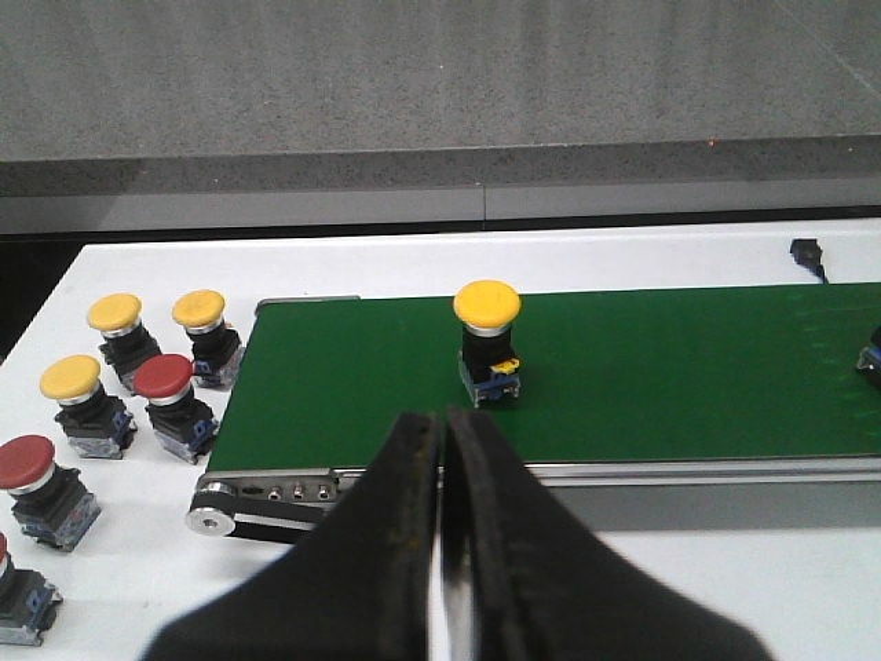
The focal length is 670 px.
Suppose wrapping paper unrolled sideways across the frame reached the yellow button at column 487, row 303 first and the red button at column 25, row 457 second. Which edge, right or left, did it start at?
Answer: right
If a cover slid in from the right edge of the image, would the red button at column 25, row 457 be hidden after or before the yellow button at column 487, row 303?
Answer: after
